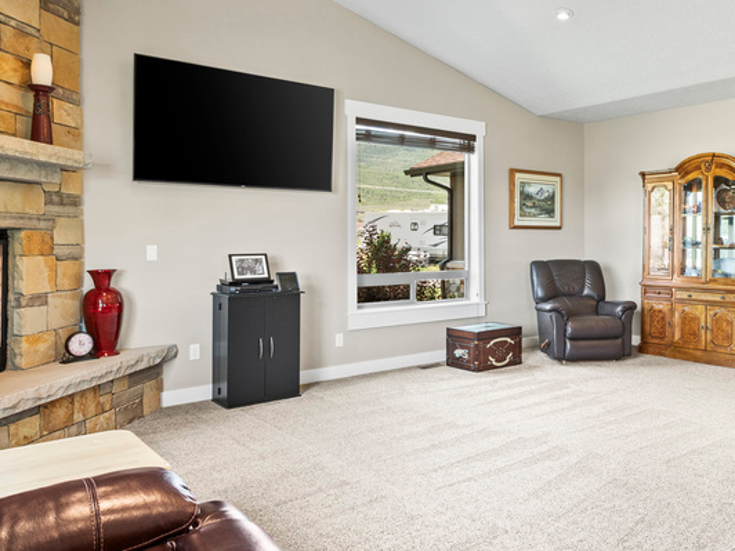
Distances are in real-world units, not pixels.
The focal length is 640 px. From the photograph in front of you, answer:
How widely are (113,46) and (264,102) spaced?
1025mm

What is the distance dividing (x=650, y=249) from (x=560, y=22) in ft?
8.42

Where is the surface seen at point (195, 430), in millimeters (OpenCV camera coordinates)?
(-999, 933, 4279)

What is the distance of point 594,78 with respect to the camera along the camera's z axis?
18.3 feet

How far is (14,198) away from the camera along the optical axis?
413cm

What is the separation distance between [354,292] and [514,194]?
6.99ft

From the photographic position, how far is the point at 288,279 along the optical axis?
5.01 meters

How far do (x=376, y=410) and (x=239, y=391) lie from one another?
97 cm

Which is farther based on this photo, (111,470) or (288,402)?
(288,402)

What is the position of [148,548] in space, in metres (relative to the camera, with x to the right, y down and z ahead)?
(-0.49, 0.64, 1.69)

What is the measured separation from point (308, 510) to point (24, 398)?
1.67m

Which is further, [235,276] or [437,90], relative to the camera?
[437,90]

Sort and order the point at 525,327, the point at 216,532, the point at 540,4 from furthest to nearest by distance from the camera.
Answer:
the point at 525,327, the point at 540,4, the point at 216,532

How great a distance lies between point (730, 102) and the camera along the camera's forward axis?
559cm

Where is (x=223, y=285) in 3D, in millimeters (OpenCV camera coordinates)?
(-982, 56, 4903)

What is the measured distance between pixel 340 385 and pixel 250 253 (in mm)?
1250

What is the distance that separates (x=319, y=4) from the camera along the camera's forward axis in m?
5.31

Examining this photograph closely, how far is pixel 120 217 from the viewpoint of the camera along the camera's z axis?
4720 millimetres

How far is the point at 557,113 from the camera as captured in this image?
6623mm

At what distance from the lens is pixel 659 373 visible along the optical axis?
523 cm

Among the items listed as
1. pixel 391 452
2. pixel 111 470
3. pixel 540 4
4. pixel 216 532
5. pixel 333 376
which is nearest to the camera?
pixel 216 532

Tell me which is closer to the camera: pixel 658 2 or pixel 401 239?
pixel 658 2

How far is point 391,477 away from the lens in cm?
325
